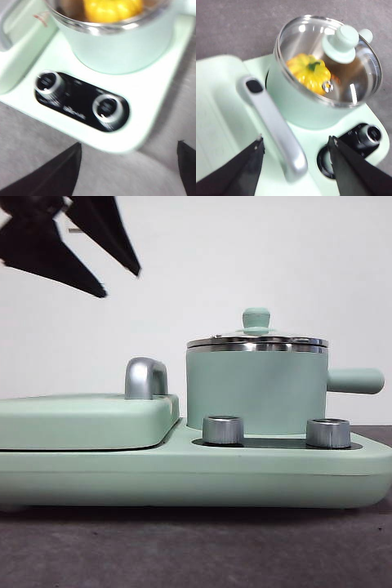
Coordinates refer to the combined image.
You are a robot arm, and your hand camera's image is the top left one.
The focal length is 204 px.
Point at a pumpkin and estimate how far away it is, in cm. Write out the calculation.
Location: (112, 4)
Opposite edges: (84, 7), (143, 7)
Apparent span = 143 - 84 = 59 px
Real span ≈ 7.8 cm
Depth = focal length · real span / apparent span = 204 · 7.8 / 59 = 27.0 cm
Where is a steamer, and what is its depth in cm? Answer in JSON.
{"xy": [120, 47], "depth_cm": 22.2}
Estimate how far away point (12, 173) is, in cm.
29.0
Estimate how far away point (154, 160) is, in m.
0.280
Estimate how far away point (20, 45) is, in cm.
27.0
